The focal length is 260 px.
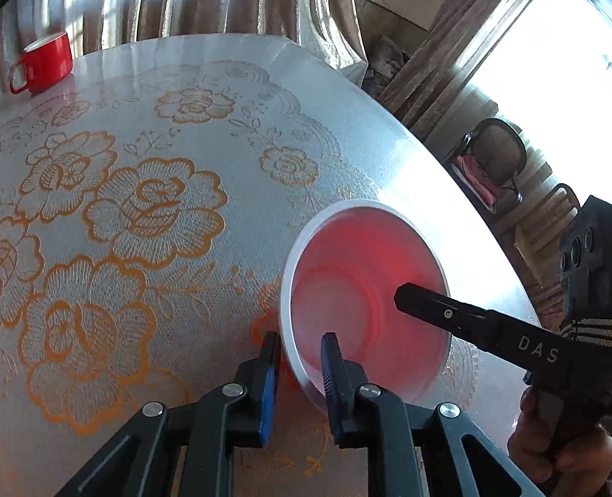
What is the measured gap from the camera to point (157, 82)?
25.3cm

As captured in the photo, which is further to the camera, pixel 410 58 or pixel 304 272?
pixel 410 58

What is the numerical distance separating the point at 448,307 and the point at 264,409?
10.6 cm

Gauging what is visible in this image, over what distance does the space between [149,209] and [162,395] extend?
12.9cm

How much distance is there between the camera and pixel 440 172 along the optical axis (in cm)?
36.1

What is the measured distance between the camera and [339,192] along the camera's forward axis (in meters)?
0.243

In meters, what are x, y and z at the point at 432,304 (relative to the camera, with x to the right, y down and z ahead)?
(0.070, 0.030, 0.132)

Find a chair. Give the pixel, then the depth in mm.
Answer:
[498, 156], 1452 mm

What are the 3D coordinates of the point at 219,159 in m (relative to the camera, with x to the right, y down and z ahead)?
(-0.075, -0.080, 0.214)

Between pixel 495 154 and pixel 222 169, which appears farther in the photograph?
pixel 495 154

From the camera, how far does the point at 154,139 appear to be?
0.203 meters

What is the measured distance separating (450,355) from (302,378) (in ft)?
0.576

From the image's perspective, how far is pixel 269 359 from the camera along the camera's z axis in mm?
90

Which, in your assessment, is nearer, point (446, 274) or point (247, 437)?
point (247, 437)

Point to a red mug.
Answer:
(47,62)

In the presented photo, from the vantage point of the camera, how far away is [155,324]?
0.133 meters

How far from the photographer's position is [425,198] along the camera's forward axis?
300 millimetres

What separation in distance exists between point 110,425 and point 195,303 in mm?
96

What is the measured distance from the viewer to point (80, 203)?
148mm
